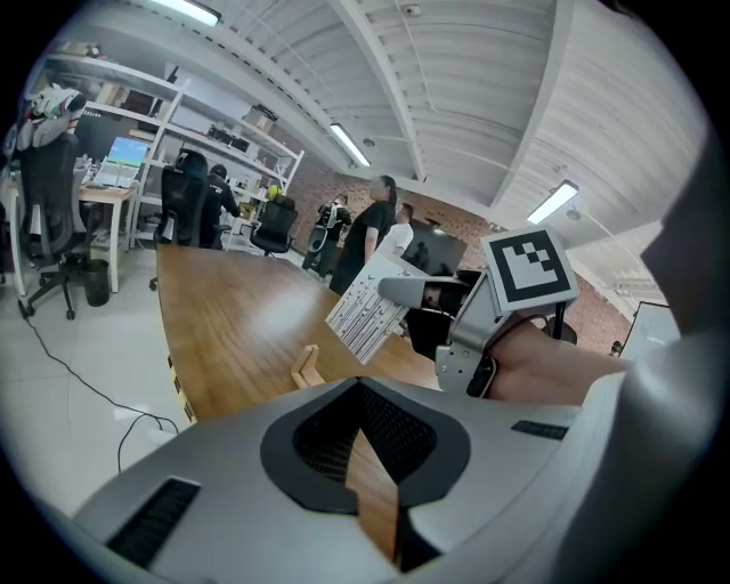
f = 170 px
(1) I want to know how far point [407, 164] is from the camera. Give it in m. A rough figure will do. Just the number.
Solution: 3.2
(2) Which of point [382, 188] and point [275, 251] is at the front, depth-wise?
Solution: point [382, 188]
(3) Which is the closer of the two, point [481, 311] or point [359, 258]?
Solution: point [481, 311]
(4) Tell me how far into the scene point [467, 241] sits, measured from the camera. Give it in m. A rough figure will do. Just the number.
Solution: 2.9
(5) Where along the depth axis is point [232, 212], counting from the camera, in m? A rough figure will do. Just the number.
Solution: 1.4
